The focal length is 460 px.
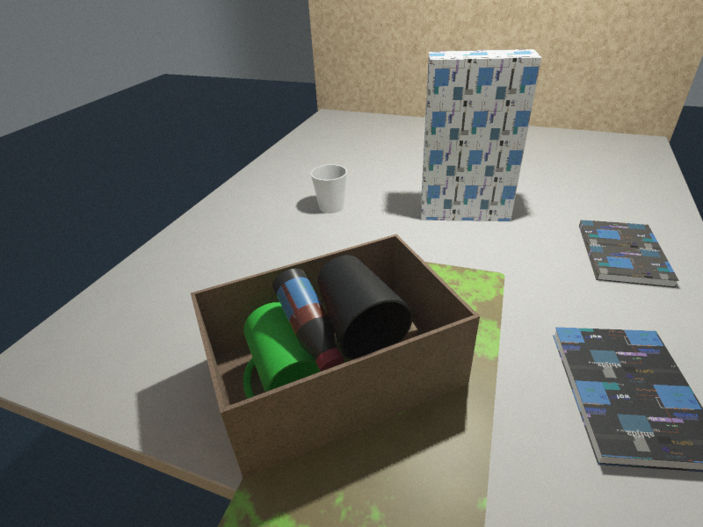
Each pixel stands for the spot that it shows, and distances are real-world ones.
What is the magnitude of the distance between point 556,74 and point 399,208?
656 mm

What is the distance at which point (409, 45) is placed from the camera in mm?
1332

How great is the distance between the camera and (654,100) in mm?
1193

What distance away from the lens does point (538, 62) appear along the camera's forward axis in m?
0.74

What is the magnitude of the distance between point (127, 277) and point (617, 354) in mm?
790

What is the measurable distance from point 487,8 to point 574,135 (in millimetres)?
416

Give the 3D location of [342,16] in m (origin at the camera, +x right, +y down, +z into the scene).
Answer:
(-0.027, -0.733, 1.354)

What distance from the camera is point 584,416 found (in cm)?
54.5

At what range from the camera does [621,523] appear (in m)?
0.45

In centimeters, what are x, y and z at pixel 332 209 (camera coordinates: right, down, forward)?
(-4.0, -11.5, 96.9)

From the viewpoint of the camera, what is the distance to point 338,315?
19.76 inches

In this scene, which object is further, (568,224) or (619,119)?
(619,119)

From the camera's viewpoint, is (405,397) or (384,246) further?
(384,246)

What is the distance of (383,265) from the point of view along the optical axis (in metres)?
0.69

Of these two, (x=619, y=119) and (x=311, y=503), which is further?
(x=619, y=119)

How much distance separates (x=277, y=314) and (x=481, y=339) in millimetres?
296

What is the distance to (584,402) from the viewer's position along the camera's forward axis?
548 millimetres
